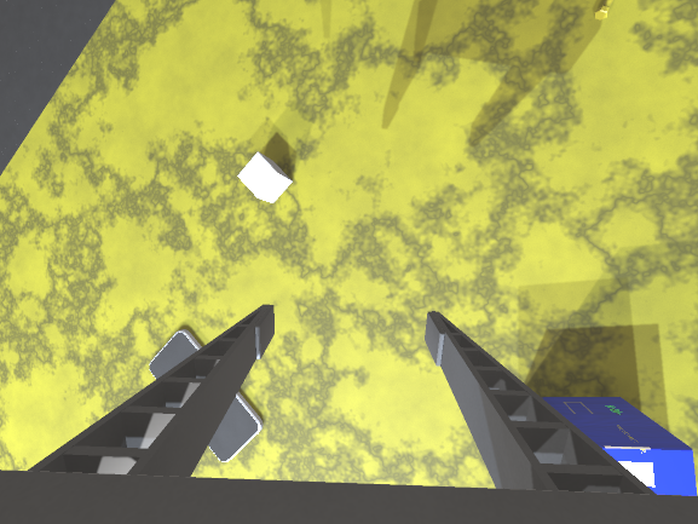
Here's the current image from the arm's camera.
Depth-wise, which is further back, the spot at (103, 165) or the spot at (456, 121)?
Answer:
the spot at (103, 165)
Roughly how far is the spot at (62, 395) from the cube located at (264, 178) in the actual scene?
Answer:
43.3 centimetres
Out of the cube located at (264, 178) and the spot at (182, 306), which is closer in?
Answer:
the cube located at (264, 178)
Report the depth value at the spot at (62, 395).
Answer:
43.3 centimetres
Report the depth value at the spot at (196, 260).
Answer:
37.6 centimetres
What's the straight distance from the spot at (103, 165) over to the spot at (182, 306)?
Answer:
21.6 centimetres
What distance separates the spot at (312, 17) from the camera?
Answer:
33.5 centimetres
